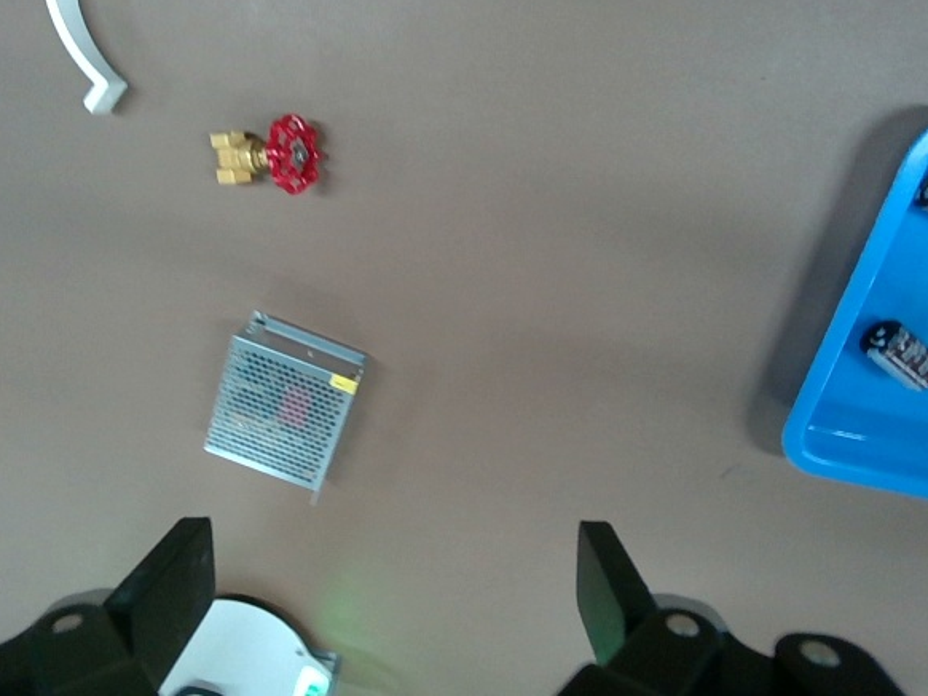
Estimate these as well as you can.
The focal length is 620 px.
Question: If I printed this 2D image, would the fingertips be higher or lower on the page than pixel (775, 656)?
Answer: higher

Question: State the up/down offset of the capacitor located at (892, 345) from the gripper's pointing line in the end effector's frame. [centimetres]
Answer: 2.3 cm up

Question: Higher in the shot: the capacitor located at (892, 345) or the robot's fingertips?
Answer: the capacitor located at (892, 345)

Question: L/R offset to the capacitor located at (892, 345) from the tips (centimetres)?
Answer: 31.9 cm to the right

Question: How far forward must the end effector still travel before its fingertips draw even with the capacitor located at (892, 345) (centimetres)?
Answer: 25.3 cm

